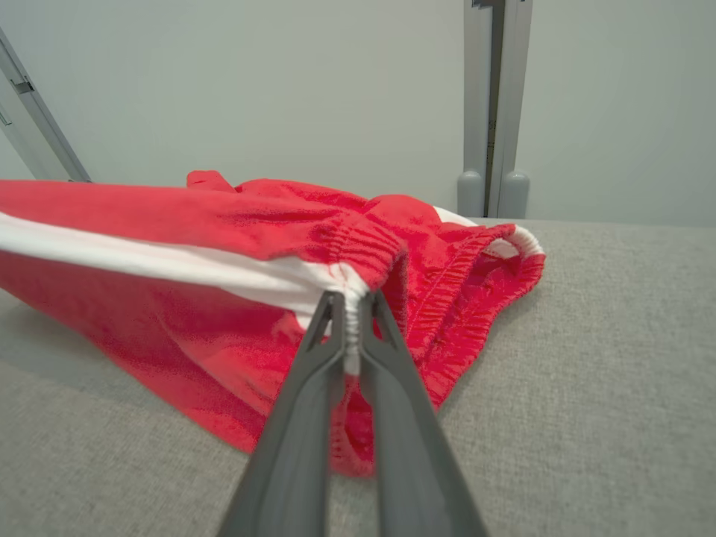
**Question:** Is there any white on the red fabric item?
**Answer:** Yes, the red fabric has white on it.

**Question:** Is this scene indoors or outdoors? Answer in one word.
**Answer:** Indoors

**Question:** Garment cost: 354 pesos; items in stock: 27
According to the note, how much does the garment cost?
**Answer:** 354 pesos

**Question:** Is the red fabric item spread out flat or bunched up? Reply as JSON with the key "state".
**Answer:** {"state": "bunched up"}

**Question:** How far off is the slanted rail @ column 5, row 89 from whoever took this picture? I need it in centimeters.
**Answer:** 78.3 cm or so.

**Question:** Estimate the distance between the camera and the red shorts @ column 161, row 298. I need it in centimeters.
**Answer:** It's about 15.3 cm away.

